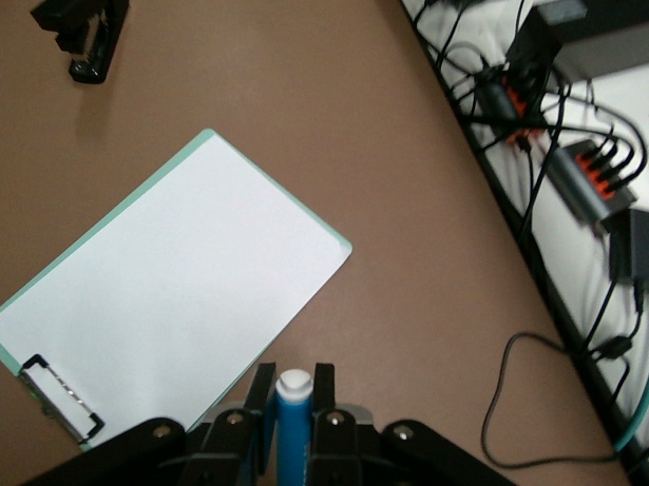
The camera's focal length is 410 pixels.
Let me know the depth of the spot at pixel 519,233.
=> Around 45.4 cm
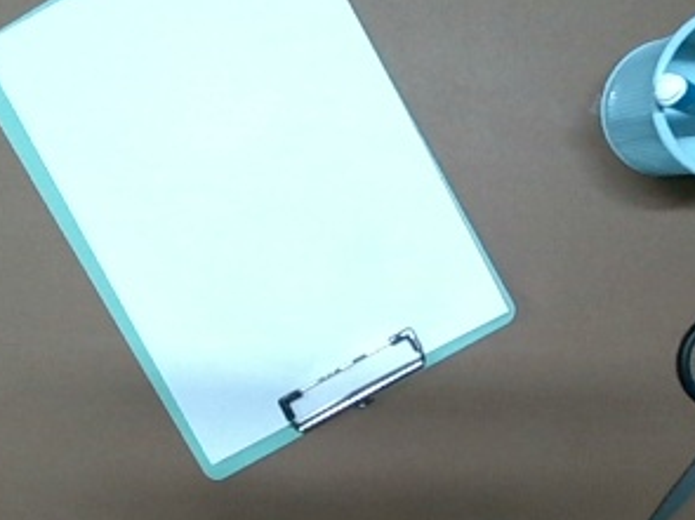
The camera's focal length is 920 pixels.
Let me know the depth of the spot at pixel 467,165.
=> Around 56.3 cm
